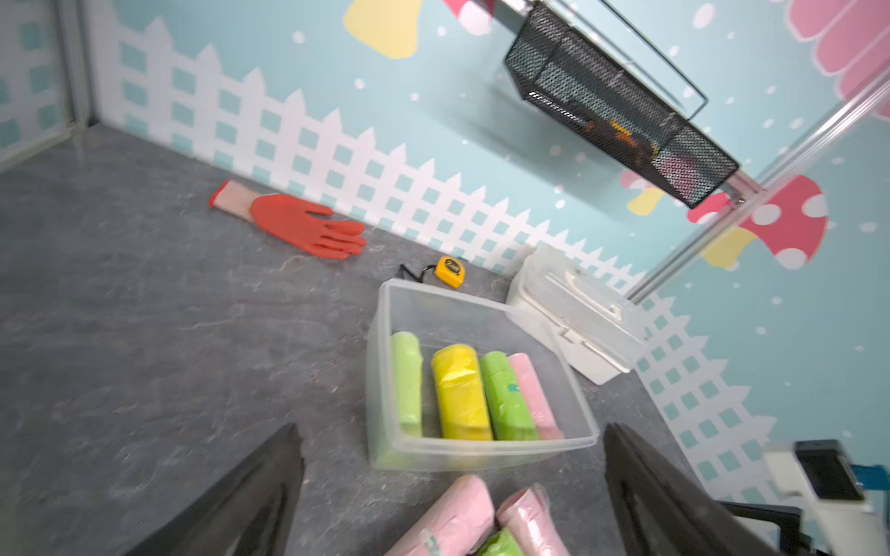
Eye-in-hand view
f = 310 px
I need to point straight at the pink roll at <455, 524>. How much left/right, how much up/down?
6 mm right, 241 mm down

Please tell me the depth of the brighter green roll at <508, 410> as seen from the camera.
421 mm

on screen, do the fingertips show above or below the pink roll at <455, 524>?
above

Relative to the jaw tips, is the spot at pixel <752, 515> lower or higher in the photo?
lower

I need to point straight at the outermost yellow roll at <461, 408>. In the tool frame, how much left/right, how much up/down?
15 mm right, 221 mm down

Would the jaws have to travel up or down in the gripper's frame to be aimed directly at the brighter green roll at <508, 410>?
down

